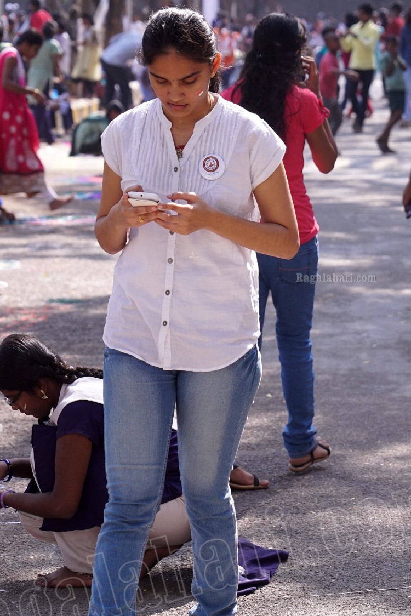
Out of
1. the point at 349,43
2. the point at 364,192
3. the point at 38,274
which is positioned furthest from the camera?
the point at 349,43

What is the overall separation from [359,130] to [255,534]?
1606 centimetres

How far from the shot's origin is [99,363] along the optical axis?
6.22 metres

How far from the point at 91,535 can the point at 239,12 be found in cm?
5262

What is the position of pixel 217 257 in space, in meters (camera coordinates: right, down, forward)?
(0.03, -0.12, 2.82)

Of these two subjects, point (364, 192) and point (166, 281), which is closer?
point (166, 281)

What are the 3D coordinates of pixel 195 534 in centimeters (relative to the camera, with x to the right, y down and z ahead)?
(-3, 60, 298)

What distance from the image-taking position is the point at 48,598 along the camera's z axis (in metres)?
3.53

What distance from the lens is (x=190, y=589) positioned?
356 centimetres

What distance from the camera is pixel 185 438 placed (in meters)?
2.87

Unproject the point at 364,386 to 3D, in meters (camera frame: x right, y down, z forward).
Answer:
(0.83, 0.41, 5.91)

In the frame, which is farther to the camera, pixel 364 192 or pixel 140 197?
pixel 364 192

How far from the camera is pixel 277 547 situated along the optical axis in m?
3.93

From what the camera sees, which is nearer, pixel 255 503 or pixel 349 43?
pixel 255 503

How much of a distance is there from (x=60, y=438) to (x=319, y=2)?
201 ft

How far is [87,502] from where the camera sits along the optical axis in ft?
11.4

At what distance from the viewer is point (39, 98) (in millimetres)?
11653

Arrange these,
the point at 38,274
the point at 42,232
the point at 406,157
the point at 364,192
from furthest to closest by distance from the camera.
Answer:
1. the point at 406,157
2. the point at 364,192
3. the point at 42,232
4. the point at 38,274

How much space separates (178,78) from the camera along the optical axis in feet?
9.02

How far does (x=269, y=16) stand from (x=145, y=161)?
5.64 feet

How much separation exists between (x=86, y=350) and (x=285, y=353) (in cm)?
217

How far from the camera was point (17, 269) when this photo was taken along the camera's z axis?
8.85 meters

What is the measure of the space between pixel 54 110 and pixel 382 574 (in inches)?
620
